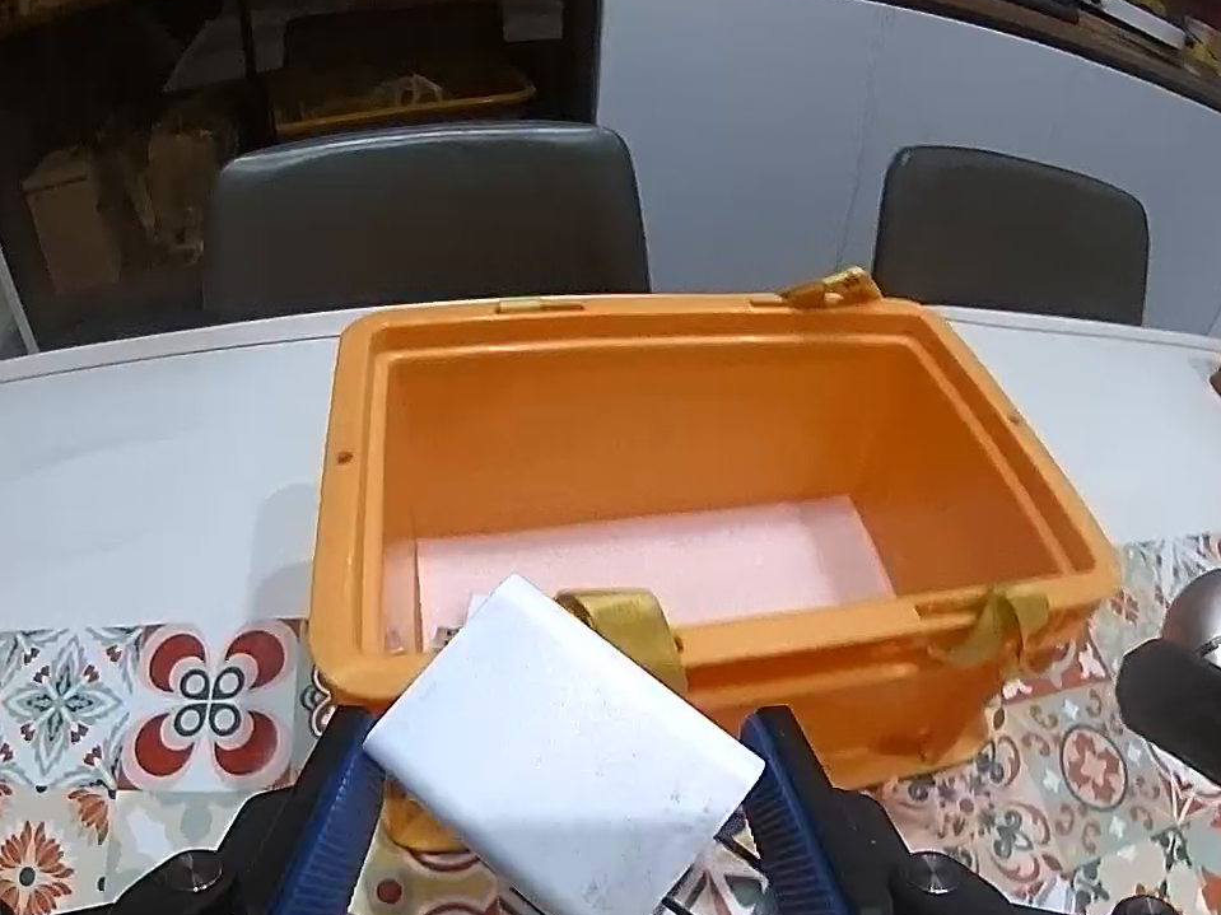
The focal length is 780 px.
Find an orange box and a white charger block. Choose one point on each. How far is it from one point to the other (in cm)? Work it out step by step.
Orange box: at (821, 490), depth ~ 43.6 cm
White charger block: at (587, 783), depth ~ 9.4 cm
Offset across the image ~ 15.7 cm
Depth offset = 43.6 - 9.4 = 34.2 cm
Total distance = sqrt(offset across the image**2 + depth offset**2) = sqrt(15.7**2 + 34.2**2) = 37.6 cm
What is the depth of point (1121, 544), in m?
0.46
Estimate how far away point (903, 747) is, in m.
0.34
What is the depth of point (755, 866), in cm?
31.4
